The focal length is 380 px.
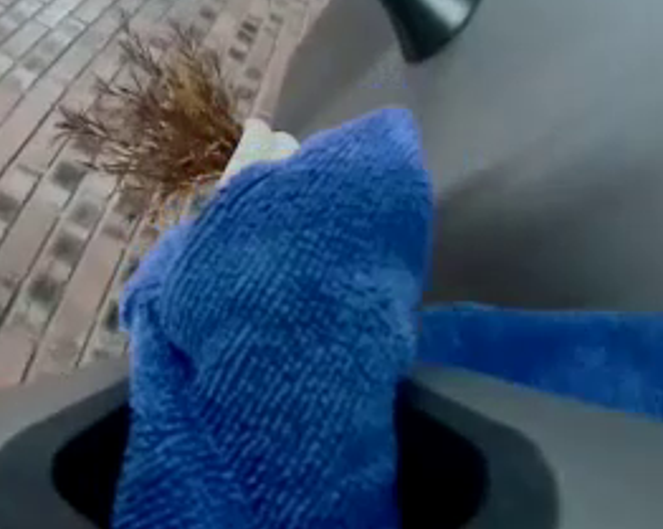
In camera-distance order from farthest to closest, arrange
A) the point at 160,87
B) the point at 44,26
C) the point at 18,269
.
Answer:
1. the point at 44,26
2. the point at 18,269
3. the point at 160,87

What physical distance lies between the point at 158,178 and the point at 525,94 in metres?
0.36

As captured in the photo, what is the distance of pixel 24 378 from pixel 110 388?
1.752 feet

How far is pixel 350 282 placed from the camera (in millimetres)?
87

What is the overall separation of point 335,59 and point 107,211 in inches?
17.43

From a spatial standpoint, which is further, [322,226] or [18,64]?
[18,64]

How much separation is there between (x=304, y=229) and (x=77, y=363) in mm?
557

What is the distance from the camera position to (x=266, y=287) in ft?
0.27

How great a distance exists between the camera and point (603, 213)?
0.423ft

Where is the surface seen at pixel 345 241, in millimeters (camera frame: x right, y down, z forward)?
(3, -5, 88)

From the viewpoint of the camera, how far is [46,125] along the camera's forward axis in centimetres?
52.8

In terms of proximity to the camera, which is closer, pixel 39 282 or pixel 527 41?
pixel 527 41

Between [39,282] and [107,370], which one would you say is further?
[39,282]

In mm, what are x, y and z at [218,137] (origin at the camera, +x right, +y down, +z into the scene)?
(-117, -130, 370)

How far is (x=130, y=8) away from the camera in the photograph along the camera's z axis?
691 mm

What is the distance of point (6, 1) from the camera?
508 millimetres

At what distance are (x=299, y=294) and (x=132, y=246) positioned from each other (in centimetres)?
58.6

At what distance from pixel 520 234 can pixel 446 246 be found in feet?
0.14

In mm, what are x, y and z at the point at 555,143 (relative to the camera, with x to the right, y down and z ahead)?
(99, -48, 154)

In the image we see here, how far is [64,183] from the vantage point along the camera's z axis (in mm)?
530

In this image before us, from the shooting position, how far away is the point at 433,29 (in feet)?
0.80

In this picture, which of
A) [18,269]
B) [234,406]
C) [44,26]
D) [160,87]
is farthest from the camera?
[44,26]

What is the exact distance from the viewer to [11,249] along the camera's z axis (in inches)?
18.12
